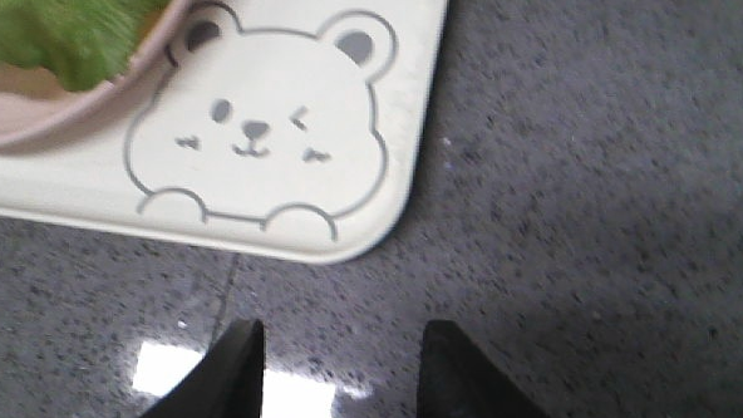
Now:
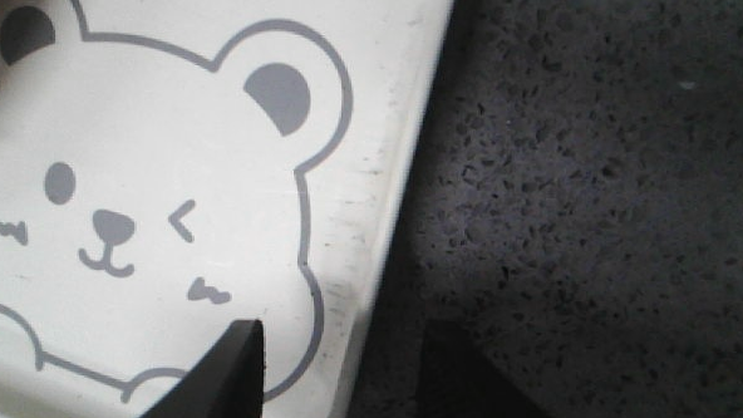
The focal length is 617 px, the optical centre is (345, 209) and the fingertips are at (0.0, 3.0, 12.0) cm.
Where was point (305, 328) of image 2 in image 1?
[377, 164]
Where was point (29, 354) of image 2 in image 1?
[197, 214]
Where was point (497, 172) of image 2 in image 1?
[480, 70]
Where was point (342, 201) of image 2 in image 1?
[395, 94]
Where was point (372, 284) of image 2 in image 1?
[416, 133]
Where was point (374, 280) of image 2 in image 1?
[417, 131]
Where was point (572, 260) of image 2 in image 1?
[525, 106]
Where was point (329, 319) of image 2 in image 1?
[391, 156]
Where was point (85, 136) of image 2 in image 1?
[238, 84]
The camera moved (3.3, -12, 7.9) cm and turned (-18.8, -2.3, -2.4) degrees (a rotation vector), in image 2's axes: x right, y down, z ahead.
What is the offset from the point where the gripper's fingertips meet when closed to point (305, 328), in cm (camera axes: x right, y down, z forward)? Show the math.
In image 1: (377, 164)
Lens distortion: small
Without the rotation = (377, 164) rotated by (18.8, 2.3, 2.4) degrees = (412, -51)
Shift in y = -51 - 328 = -379 px
Pixels from centre = -51 - 209 = -260 px
Depth = (focal length * move down - pixels from centre * move ahead) / shift = (617 * (-12) - (-260) * 7.9) / (-379) = (-7404 - (-2054)) / (-379) = -5350 / (-379) = 14.1 cm
Right of the camera = (x - centre x) * depth / focal length = (305 - 345) * 14.1 / 617 = -0.9 cm
Down from the camera = (y - centre y) * depth / focal length = (328 - 209) * 14.1 / 617 = 2.7 cm
Offset = (right, down, depth) - fingertips = (-0.9, 2.7, 14.1) - (0.0, 3.0, 12.0) = (-0.9, -0.3, 2.1) cm
Is that point where the fingertips would close? no
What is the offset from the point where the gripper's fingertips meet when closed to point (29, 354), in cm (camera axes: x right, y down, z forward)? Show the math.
In image 1: (197, 214)
Lens distortion: small
Without the rotation = (197, 214) rotated by (18.8, 2.3, 2.4) degrees = (220, -1)
Shift in y = -1 - 354 = -355 px
Pixels from centre = -1 - 209 = -210 px
Depth = (focal length * move down - pixels from centre * move ahead) / shift = (617 * (-12) - (-210) * 7.9) / (-355) = (-7404 - (-1659)) / (-355) = -5745 / (-355) = 16.2 cm
Right of the camera = (x - centre x) * depth / focal length = (29 - 345) * 16.2 / 617 = -8.3 cm
Down from the camera = (y - centre y) * depth / focal length = (354 - 209) * 16.2 / 617 = 3.8 cm
Offset = (right, down, depth) - fingertips = (-8.3, 3.8, 16.2) - (0.0, 3.0, 12.0) = (-8.3, 0.8, 4.2) cm
Is that point where the fingertips would close? no
